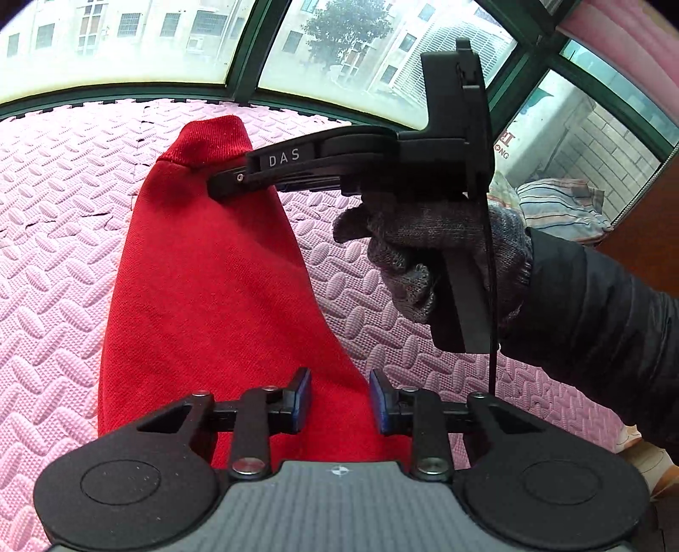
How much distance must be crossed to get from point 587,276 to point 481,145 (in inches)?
4.51

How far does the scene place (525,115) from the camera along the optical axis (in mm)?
801

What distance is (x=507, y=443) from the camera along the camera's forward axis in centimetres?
6.2

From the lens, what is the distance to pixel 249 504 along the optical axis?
1.82 inches

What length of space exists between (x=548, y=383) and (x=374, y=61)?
63.8 cm

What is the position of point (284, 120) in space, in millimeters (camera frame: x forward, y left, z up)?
(442, 90, 286)

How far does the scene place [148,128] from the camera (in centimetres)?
29.8

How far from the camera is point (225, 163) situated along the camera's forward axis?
0.21 m

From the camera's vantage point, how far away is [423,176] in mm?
154

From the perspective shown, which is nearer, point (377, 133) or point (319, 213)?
point (377, 133)

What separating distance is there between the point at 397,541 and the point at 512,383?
0.30 m

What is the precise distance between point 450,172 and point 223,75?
492 millimetres

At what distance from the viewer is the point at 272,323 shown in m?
0.18

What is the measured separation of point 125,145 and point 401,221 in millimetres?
322

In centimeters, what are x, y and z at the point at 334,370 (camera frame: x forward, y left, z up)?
(18.0, 0.4, -4.1)

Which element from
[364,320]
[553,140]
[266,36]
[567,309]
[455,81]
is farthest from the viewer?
[553,140]

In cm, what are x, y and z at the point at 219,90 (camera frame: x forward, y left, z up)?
(42.2, 20.8, 35.6)

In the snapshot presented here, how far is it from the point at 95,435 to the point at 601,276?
0.32 metres

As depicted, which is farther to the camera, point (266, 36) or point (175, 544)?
point (266, 36)

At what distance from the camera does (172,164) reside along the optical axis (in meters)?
0.20

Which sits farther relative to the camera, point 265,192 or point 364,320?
point 364,320

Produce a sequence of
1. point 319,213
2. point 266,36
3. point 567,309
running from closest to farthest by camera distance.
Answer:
1. point 567,309
2. point 319,213
3. point 266,36

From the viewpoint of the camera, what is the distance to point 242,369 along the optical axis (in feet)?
0.53
